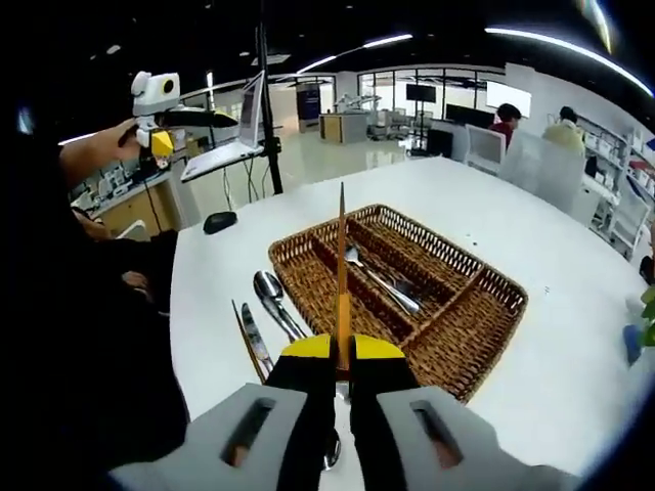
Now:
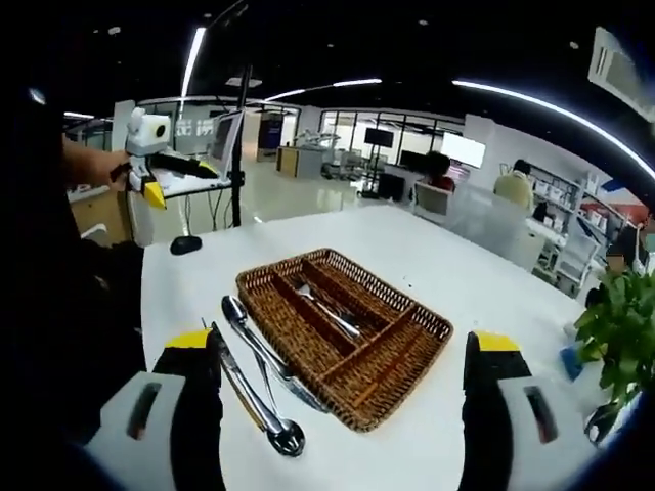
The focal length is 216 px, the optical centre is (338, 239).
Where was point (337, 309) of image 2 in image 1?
[390, 276]
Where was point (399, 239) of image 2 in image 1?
[457, 192]
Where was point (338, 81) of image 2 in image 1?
[367, 41]
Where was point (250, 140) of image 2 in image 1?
[289, 113]
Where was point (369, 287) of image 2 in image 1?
[429, 248]
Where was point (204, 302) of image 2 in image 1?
[237, 281]
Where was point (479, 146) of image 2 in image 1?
[525, 95]
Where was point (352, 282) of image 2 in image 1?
[408, 242]
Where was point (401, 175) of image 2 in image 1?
[449, 130]
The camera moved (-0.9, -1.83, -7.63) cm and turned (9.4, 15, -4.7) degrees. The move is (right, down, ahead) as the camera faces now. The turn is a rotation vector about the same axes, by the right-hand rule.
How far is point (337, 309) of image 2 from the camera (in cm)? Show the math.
In image 1: (390, 276)
Lens distortion: small
Corrected for the turn = (390, 276) rotated by (-9.4, -15, 4.7) degrees = (329, 314)
Parallax in x = 329 - 337 = -8 px, too small to triangulate
Depth by eye: about 40.7 cm
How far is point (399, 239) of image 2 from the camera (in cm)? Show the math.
In image 1: (457, 192)
Lens distortion: too large to triangulate
Depth by eye: about 78.4 cm
